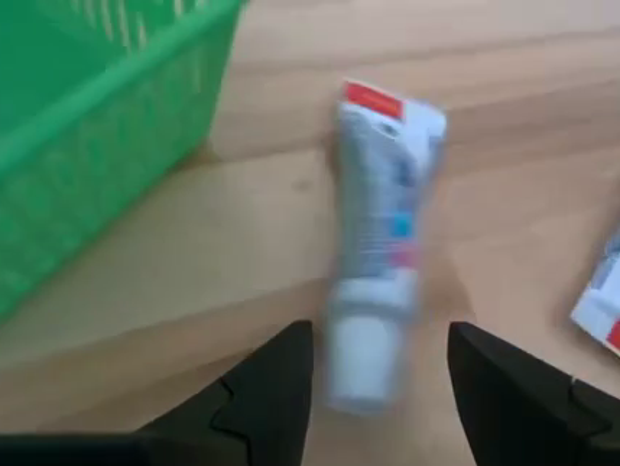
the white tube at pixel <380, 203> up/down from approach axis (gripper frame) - up: 3 centimeters
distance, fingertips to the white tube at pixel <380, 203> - 4 centimeters
